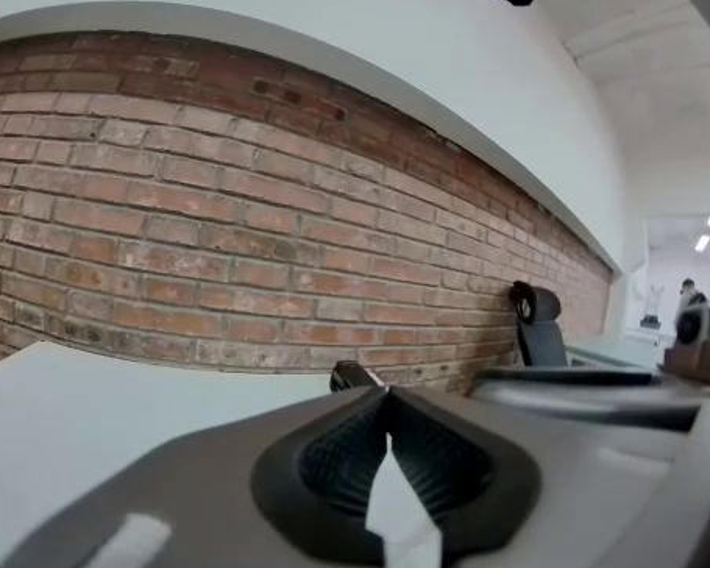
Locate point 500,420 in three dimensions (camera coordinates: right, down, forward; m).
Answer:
(0.048, 0.048, 0.066)

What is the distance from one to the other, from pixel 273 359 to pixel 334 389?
0.144 meters

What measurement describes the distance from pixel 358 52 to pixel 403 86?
12.1 centimetres

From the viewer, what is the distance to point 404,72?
379 millimetres

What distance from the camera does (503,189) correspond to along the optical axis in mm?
718

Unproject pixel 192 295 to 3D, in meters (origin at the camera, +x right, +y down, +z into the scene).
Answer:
(-0.314, 0.026, 0.416)

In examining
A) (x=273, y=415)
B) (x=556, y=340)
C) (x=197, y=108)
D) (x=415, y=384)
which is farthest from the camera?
(x=556, y=340)

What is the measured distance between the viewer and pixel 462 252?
26.08 inches

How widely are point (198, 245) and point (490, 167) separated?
880mm

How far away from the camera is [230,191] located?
1.372 ft

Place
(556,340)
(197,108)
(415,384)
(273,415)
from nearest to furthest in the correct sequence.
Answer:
(273,415), (197,108), (415,384), (556,340)

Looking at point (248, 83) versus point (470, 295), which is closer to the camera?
point (248, 83)

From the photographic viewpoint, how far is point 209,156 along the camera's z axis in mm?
393

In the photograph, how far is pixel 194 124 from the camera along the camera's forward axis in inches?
14.51

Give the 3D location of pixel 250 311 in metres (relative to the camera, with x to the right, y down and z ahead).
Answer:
(-0.211, 0.056, 0.461)

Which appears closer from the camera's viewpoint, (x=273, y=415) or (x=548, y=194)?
(x=273, y=415)

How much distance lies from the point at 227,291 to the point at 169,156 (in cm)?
29.0

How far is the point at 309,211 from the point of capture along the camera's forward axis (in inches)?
18.97

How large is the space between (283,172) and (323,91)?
22.8cm

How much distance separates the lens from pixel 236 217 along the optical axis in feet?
1.410

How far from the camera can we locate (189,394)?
356mm

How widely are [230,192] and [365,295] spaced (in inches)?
14.40

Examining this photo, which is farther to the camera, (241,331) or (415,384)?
(415,384)
